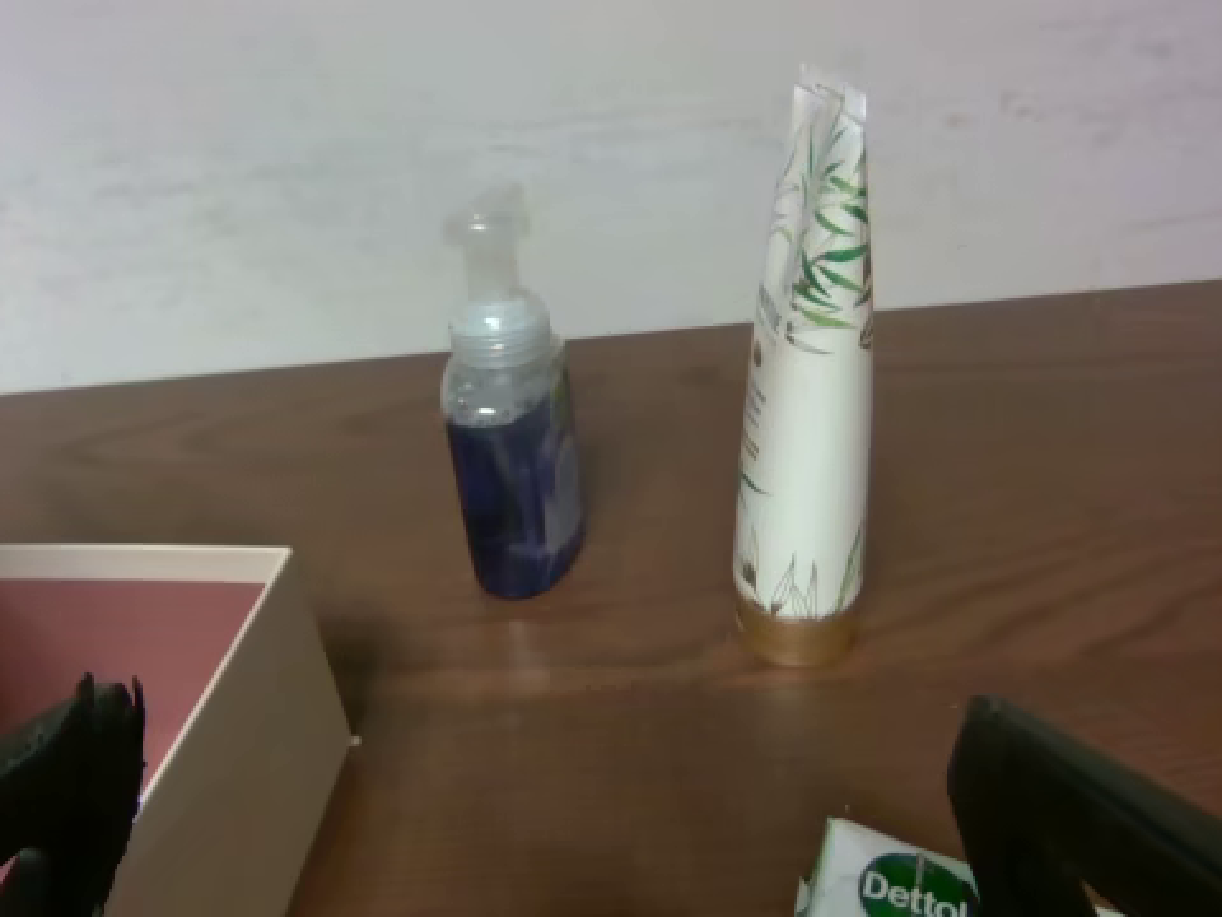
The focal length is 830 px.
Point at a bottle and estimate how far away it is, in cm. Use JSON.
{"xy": [507, 393], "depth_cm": 32.6}
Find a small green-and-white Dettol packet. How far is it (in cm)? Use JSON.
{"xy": [882, 877], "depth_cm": 21.6}
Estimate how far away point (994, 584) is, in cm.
34.8
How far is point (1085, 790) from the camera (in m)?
0.07
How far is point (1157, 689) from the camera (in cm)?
29.4
